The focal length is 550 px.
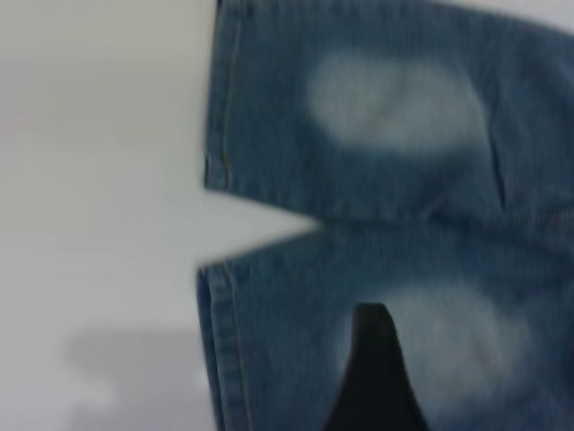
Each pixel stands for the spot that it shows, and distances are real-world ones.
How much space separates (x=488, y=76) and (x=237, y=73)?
241 mm

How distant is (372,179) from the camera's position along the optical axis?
0.468 meters

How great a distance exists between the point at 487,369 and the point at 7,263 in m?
0.375

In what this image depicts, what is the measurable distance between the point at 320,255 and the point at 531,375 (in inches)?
7.94

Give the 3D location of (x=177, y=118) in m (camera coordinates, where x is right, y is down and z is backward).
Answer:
(-0.095, -0.086, -0.450)

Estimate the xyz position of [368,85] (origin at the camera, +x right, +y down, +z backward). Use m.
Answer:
(0.067, -0.123, -0.496)

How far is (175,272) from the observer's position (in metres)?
0.416

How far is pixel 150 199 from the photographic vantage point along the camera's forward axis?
1.400 ft

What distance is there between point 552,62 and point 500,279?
234mm

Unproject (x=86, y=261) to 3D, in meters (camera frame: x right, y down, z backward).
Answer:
(-0.151, 0.028, -0.404)

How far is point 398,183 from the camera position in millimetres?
471

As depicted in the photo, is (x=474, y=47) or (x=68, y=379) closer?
(x=68, y=379)

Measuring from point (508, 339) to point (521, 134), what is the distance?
0.625 feet

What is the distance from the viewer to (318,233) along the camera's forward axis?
0.448 meters

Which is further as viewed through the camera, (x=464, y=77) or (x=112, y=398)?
(x=464, y=77)

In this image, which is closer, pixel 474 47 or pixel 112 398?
pixel 112 398

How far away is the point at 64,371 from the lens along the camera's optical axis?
38.1 cm

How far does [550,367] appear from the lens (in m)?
0.464

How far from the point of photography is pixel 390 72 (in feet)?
1.656

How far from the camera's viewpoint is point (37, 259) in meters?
0.396

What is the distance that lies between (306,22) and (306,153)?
0.415 ft
